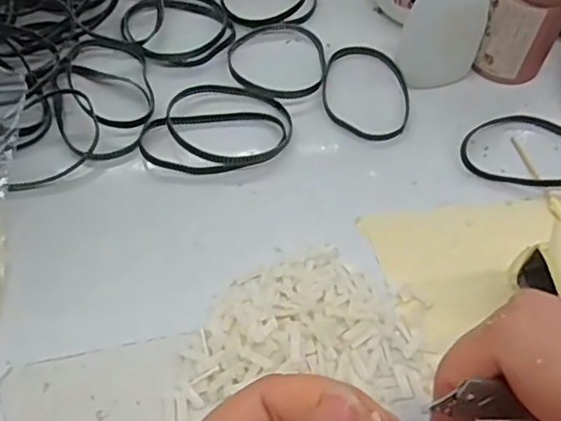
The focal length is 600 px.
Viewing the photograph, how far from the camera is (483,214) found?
0.293m

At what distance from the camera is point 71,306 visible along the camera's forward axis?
0.832ft

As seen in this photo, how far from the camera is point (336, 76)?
1.110 feet

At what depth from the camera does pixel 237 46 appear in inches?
13.63

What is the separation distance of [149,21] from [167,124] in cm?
8.6

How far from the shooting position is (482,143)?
0.319 m

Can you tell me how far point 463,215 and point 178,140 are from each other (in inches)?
5.69

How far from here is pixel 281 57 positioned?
0.344 meters

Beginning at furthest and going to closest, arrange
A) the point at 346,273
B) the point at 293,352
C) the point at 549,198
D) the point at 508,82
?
the point at 508,82 → the point at 549,198 → the point at 346,273 → the point at 293,352

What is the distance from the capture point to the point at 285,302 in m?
0.250

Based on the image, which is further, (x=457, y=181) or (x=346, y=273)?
(x=457, y=181)

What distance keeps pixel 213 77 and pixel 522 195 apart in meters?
0.173

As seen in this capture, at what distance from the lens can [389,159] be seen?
0.311 metres

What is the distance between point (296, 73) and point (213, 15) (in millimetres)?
69

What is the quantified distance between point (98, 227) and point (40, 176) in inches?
1.63

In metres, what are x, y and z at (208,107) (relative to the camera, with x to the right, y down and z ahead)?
(-0.038, -0.054, 0.315)

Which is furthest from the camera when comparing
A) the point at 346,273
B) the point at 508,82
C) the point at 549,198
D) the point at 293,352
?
the point at 508,82

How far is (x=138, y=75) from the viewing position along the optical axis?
32.8cm

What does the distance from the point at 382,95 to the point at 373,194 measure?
0.214 feet

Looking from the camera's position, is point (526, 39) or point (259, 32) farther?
point (259, 32)

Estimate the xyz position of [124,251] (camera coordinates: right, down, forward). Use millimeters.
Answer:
(-70, 19, 271)

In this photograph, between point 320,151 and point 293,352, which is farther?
point 320,151

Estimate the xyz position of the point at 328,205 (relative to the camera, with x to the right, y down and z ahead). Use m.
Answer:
(0.023, -0.002, 0.293)
